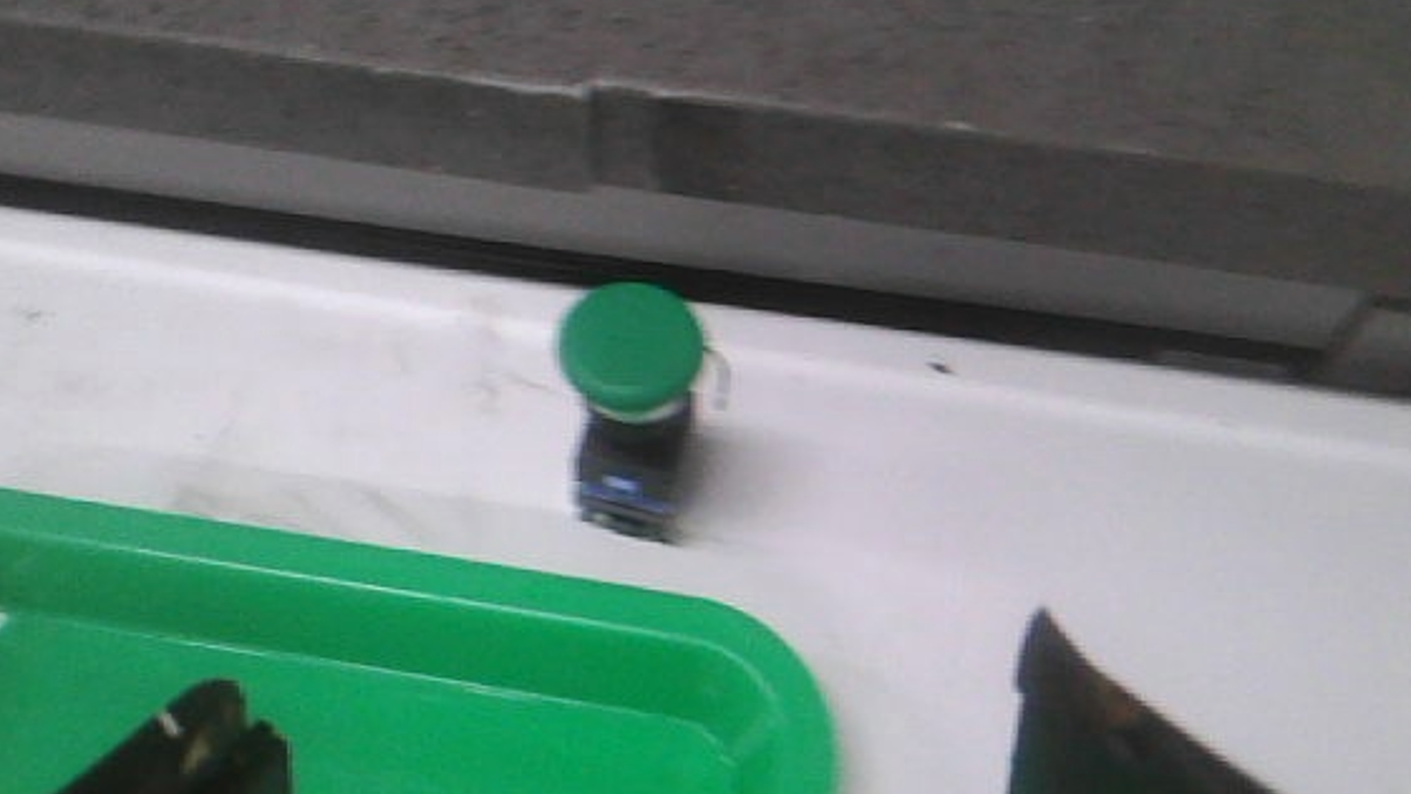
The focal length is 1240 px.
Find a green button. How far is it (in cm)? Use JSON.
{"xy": [631, 339], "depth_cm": 30.6}
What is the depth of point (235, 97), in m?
0.353
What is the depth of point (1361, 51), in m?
0.337
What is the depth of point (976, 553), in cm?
35.7
